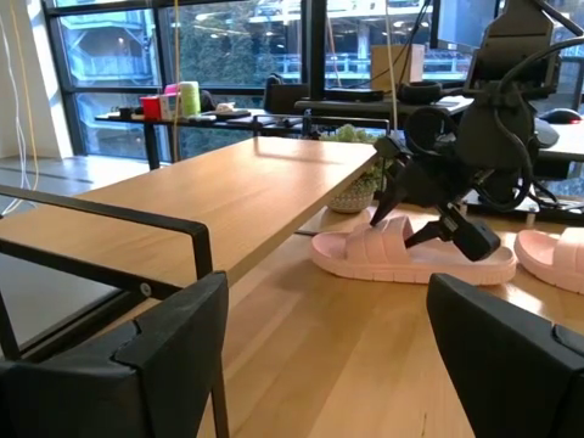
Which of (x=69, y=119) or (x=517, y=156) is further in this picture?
(x=69, y=119)

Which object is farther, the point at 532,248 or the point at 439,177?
the point at 532,248

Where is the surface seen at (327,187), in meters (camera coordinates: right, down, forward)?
(0.034, -0.029, 0.371)

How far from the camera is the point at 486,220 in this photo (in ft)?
2.271

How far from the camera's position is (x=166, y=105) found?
2.554 meters

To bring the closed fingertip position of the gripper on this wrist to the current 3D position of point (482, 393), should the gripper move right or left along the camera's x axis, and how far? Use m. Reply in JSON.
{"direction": "right", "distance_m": 0.028}

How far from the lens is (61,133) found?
4.118 meters

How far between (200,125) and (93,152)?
2.404 metres

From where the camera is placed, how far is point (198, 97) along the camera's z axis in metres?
2.682

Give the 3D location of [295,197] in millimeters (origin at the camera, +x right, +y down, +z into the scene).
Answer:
(3, -18, 342)

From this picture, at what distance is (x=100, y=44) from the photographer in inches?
149.07

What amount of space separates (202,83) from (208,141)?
2.596ft

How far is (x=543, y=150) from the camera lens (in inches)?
37.28

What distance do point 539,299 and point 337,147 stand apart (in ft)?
1.048

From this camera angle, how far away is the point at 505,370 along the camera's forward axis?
7.3cm

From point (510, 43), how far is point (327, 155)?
235 mm

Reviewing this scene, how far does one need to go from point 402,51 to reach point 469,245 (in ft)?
3.082

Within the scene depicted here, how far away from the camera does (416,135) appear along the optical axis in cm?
107.2

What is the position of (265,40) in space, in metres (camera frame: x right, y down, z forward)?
(-0.215, -1.465, 3.239)

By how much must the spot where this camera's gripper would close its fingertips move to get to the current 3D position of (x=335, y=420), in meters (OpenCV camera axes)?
(0.023, 0.137, 0.195)

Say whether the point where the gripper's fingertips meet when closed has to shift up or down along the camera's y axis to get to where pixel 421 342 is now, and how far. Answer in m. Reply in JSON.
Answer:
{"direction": "down", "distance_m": 0.102}

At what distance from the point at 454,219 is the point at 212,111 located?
2475 mm

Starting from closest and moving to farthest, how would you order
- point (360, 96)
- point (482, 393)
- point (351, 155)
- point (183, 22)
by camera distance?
point (482, 393) → point (351, 155) → point (360, 96) → point (183, 22)

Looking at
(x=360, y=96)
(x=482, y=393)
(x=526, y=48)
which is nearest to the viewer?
(x=482, y=393)

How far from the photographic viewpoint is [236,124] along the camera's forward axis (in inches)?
87.52

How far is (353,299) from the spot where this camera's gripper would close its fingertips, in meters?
0.367
